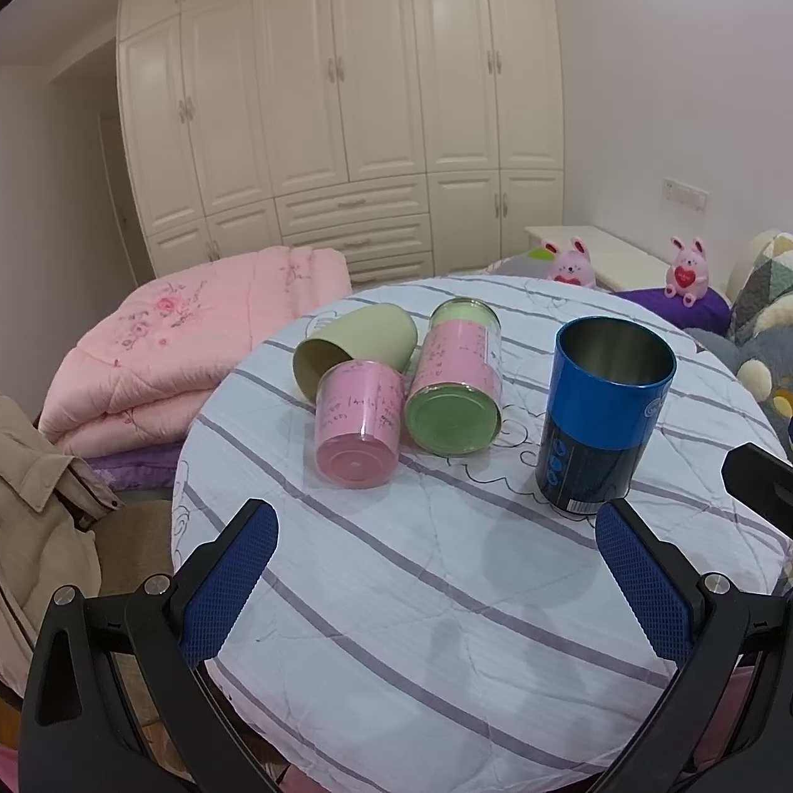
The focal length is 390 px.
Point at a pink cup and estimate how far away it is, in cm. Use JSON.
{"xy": [360, 395], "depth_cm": 25.0}
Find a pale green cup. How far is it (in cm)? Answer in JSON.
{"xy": [381, 333], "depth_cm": 31.4}
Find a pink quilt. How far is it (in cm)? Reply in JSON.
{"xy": [134, 382], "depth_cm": 70.7}
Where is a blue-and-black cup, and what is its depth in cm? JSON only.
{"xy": [624, 370], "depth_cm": 21.1}
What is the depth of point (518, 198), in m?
1.930
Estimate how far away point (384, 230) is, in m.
1.914
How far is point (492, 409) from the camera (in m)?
0.251
